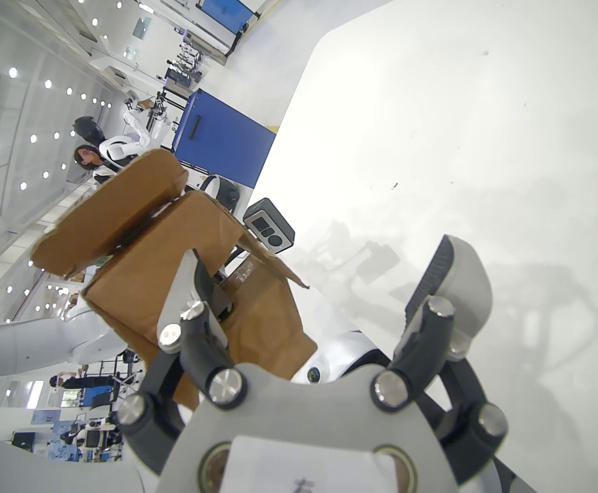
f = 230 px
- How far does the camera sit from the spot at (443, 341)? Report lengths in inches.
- 2.5 in
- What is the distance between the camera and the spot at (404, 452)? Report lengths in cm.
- 4.6 cm
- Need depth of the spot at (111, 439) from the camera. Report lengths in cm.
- 392.8 cm
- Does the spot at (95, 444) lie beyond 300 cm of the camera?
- Yes
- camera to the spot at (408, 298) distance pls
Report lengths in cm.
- 27.6 cm
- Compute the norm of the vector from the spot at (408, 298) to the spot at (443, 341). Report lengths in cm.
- 23.4 cm
